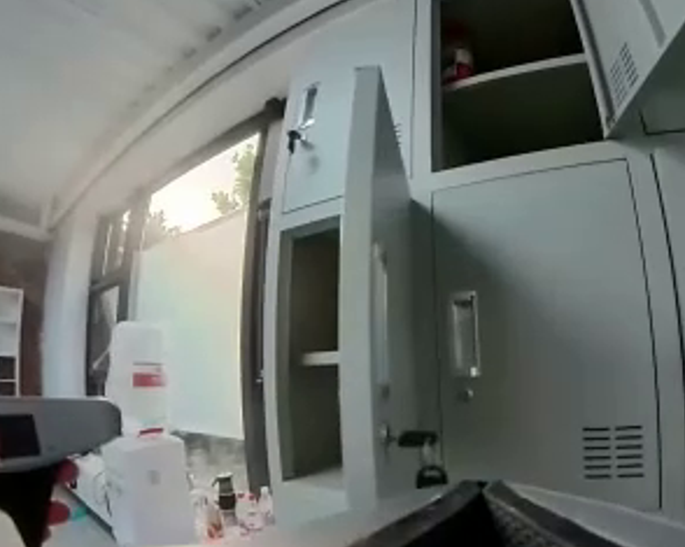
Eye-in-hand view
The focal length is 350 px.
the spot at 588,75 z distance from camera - 45 cm
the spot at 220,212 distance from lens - 222 cm
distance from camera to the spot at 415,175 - 50 cm
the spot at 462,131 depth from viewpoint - 65 cm
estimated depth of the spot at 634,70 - 28 cm
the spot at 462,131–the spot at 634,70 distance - 39 cm
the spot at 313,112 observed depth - 68 cm
